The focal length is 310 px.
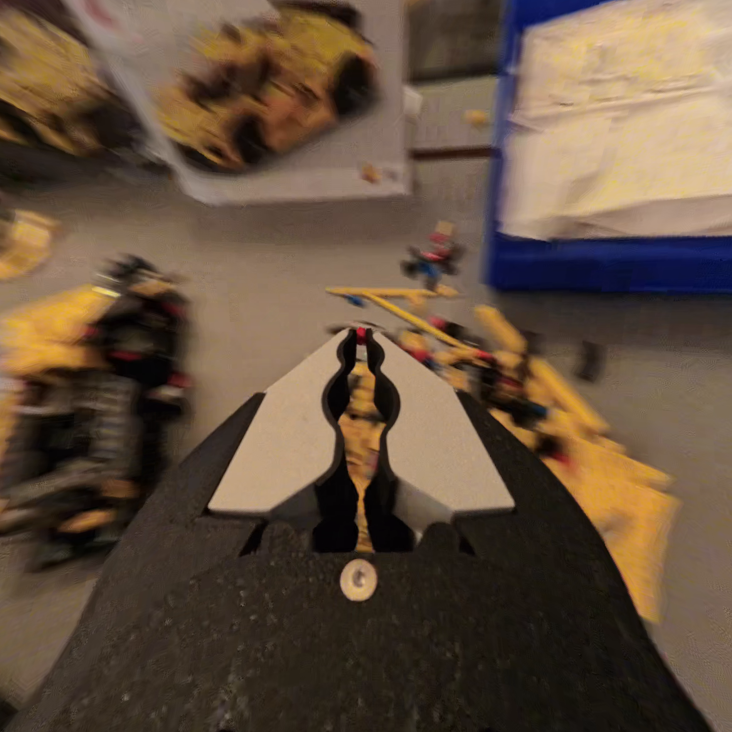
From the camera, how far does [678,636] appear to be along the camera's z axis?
134 millimetres

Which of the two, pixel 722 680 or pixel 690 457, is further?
pixel 690 457

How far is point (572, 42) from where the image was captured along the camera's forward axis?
0.257m

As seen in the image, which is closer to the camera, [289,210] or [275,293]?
[275,293]

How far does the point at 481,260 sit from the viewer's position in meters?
0.252

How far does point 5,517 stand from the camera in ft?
0.544

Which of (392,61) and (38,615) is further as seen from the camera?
(392,61)

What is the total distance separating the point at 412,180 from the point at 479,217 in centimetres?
9.2

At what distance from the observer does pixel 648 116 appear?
20.4cm

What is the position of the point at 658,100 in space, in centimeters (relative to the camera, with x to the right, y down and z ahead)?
(19.5, -17.7, 20.8)

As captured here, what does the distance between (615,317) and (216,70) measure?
369 mm

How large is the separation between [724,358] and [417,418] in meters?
0.218

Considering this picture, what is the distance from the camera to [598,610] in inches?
1.95

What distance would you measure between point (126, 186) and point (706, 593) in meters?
0.675

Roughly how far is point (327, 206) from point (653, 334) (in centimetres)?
29.7

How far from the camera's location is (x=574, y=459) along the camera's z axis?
0.159m

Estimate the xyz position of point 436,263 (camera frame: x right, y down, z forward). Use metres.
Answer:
(0.058, -0.085, 0.257)

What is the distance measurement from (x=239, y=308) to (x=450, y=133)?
0.303 metres

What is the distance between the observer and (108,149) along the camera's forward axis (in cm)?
42.6

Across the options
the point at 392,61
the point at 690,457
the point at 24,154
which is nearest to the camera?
the point at 690,457

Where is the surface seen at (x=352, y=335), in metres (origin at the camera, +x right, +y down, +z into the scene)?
(-0.006, -0.012, 0.126)

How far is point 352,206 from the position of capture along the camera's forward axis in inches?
12.55

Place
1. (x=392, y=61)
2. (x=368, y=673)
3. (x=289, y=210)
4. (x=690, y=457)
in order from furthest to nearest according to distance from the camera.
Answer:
1. (x=289, y=210)
2. (x=392, y=61)
3. (x=690, y=457)
4. (x=368, y=673)
